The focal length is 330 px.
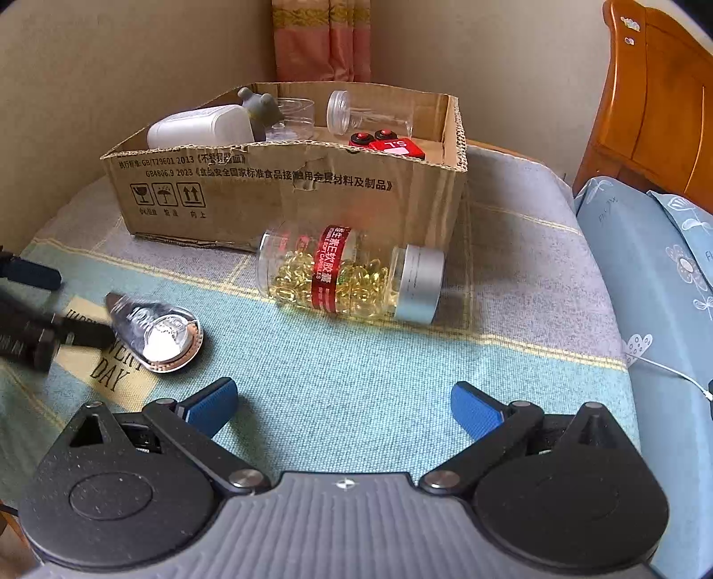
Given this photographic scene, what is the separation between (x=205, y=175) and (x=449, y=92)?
3.204 feet

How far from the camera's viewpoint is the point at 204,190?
187 mm

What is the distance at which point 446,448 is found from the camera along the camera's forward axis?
13.4 centimetres

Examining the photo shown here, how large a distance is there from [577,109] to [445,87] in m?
0.441

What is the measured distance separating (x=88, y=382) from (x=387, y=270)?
184 millimetres

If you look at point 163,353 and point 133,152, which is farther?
point 133,152

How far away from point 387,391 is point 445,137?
28.2 centimetres

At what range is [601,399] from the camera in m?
0.145

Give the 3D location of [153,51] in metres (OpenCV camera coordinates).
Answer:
(-0.314, -0.418, 0.356)

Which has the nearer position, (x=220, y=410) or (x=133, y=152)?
(x=220, y=410)

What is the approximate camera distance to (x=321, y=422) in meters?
0.143

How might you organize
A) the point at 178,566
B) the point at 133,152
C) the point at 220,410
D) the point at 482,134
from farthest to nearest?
the point at 482,134 → the point at 133,152 → the point at 220,410 → the point at 178,566

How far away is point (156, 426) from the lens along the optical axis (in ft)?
0.238

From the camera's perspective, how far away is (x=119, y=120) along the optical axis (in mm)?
364

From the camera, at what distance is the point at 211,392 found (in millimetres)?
113

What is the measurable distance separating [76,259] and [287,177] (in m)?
0.214

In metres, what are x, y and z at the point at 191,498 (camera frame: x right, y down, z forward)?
(-0.027, 0.034, 0.047)

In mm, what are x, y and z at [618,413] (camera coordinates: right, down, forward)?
(161, 64, 137)

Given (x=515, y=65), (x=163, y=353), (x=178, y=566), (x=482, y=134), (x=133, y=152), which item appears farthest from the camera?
(x=482, y=134)

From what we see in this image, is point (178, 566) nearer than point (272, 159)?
Yes

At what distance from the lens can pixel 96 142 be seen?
34.2cm

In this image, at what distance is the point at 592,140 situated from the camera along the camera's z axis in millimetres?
662

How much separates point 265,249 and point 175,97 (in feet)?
1.736
